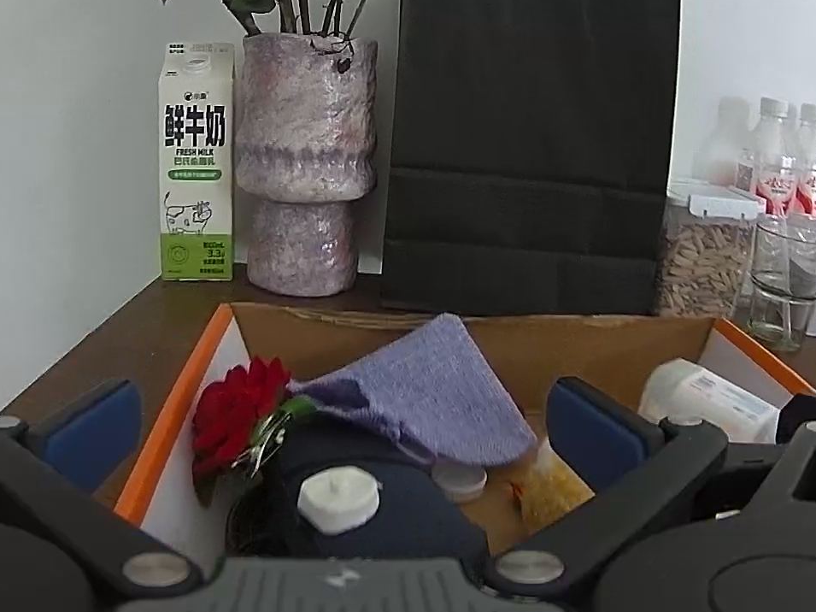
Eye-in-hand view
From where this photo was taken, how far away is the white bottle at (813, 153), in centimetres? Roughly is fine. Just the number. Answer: 57
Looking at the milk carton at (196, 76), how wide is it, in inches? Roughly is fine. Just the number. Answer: 3
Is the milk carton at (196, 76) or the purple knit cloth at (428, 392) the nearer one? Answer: purple knit cloth
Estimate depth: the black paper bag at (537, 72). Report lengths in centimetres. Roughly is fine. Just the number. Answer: 53
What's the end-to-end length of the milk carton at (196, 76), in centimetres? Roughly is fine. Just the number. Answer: 23
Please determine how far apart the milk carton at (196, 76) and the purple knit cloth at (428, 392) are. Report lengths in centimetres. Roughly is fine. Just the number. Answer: 38
